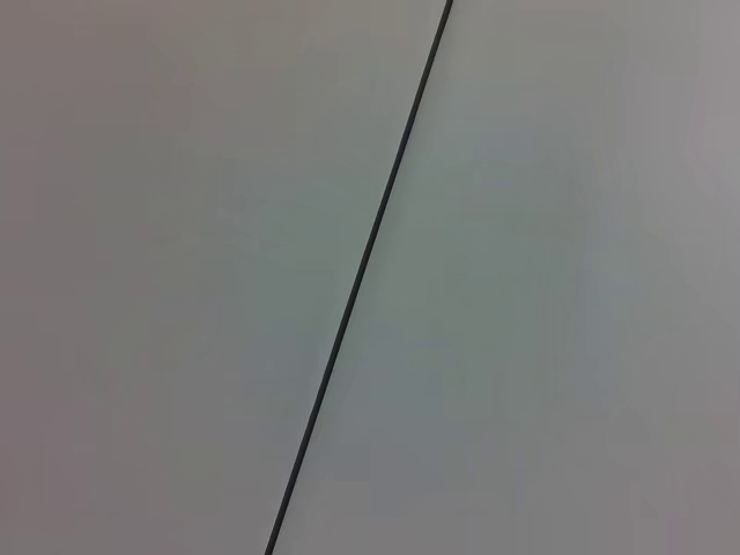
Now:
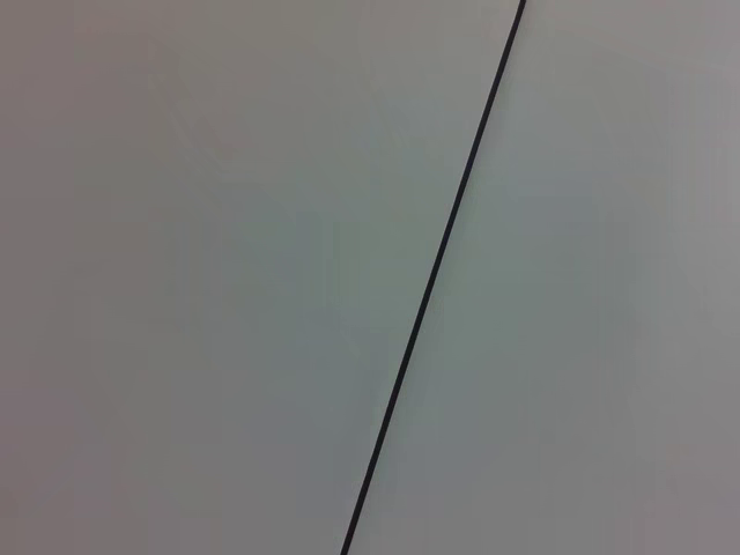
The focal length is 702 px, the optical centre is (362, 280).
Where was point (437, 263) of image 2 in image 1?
[376, 216]
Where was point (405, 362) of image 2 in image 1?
[344, 316]
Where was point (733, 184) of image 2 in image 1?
[670, 136]
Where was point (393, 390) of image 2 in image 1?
[332, 344]
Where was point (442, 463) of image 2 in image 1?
[380, 415]
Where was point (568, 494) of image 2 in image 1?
[504, 443]
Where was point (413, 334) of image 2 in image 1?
[352, 288]
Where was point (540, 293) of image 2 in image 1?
[479, 246]
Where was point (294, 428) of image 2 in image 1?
[230, 383]
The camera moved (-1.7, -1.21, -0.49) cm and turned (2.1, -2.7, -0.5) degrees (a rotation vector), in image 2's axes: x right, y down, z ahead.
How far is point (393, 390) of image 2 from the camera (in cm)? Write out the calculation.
In image 1: (332, 344)
Lens distortion: small
Corrected for the turn = (332, 344) rotated by (-2.1, 2.7, 0.5) degrees = (364, 370)
Parallax in x = 364 - 393 = -29 px
Pixels from centre = 364 - 362 = 2 px
Depth = (focal length × move right - pixels from centre × move ahead) / parallax = (702 × (-1.7) - 2 × (-0.49)) / (-29) = (-1193.4 - (-0.98)) / (-29) = -1192.42 / (-29) = 41.1 cm
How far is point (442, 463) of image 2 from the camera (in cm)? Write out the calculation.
In image 1: (380, 415)
Lens distortion: small
Corrected for the turn = (380, 415) rotated by (-2.1, 2.7, 0.5) degrees = (412, 443)
Parallax in x = 412 - 442 = -30 px
Pixels from centre = 412 - 362 = 50 px
Depth = (focal length × move right - pixels from centre × move ahead) / parallax = (702 × (-1.7) - 50 × (-0.49)) / (-30) = (-1193.4 - (-24.5)) / (-30) = -1168.9 / (-30) = 39.0 cm
